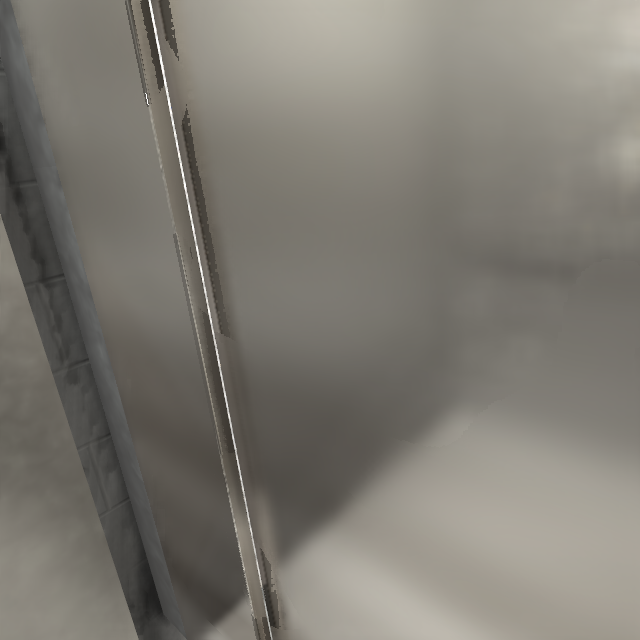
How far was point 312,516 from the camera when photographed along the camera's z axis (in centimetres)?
63.3

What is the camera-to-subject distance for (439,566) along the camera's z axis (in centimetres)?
49.9

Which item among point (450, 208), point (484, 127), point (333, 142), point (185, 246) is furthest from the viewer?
point (185, 246)

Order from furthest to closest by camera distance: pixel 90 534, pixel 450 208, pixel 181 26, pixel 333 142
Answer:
pixel 90 534 > pixel 181 26 > pixel 333 142 > pixel 450 208

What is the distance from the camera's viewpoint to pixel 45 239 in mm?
1023

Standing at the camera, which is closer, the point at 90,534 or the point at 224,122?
the point at 224,122

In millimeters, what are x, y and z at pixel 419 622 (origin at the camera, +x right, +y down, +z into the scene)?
(112, 341, 552)

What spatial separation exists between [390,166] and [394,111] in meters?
0.040

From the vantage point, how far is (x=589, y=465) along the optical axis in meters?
0.355

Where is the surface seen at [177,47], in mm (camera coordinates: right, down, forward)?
(-150, -286, 514)

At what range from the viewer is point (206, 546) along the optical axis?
834mm

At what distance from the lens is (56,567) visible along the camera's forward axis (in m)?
1.003

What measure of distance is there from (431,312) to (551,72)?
187 mm

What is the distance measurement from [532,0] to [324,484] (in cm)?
50.5

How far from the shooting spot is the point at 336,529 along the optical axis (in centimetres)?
60.5

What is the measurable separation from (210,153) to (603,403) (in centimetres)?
44.1

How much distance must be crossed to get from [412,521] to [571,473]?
19.1 centimetres

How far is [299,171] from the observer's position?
454 mm

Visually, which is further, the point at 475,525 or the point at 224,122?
the point at 224,122

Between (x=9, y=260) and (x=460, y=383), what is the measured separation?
806 mm

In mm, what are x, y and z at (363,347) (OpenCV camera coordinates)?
(42, 26, 471)

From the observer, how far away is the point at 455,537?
470 millimetres

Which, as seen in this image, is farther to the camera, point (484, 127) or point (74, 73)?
point (74, 73)
